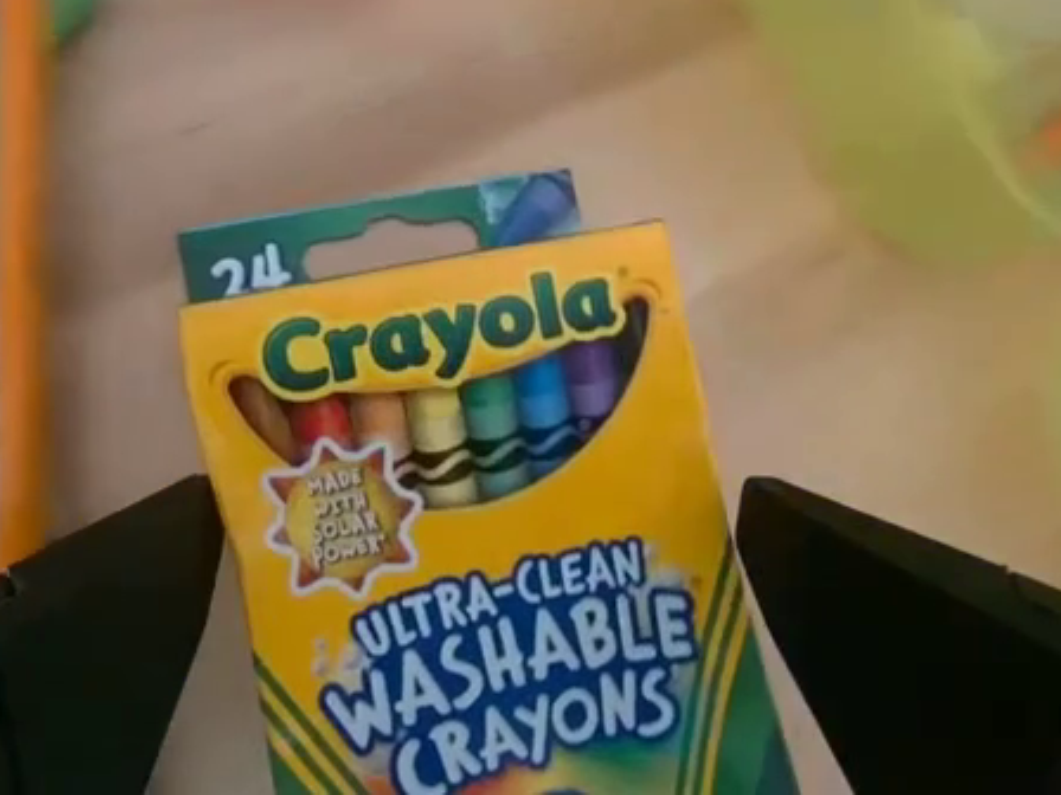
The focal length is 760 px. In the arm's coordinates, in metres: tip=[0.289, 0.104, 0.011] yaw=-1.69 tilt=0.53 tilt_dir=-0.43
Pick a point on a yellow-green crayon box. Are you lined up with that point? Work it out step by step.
Yellow-green crayon box: pixel (505, 642)
Going straight down, the gripper lands at: (491, 503)
Offset right in the picture ≈ 0.000 m
Offset up in the picture ≈ -0.018 m
Picture right, in the arm's axes = (cos(yaw), sin(yaw)) = (cos(-1.69), sin(-1.69)) = (-0.119, -0.993)
Picture up, in the arm's axes = (-sin(yaw), cos(yaw)) = (0.993, -0.119)
Move = offset right × picture right + offset up × picture up = 0.000 × (-0.119, -0.993) + (-0.018) × (0.993, -0.119) = (-0.018, 0.002) m
Target = tip + move = (0.289, 0.104) + (-0.018, 0.002) = (0.271, 0.106) m
Distance to move = √((-0.018)² + 0.002²) = 0.018 m
Lined up (within 0.02 m)? 0.018 < 0.02, so yes
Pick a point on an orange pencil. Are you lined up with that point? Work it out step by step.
Orange pencil: pixel (15, 436)
Going straight down, the gripper lands at: (491, 503)
Offset right in the picture ≈ -0.073 m
Offset up in the picture ≈ 0.010 m
Picture right, in the arm's axes = (cos(yaw), sin(yaw)) = (cos(-1.69), sin(-1.69)) = (-0.119, -0.993)
Picture up, in the arm's axes = (-sin(yaw), cos(yaw)) = (0.993, -0.119)
Move = offset right × picture right + offset up × picture up = -0.073 × (-0.119, -0.993) + 0.010 × (0.993, -0.119) = (0.019, 0.071) m
Target = tip + move = (0.289, 0.104) + (0.019, 0.071) = (0.308, 0.175) m
Distance to move = √(0.019² + 0.071²) = 0.073 m
Lined up (within 0.02 m)? 0.073 ≥ 0.02, so no
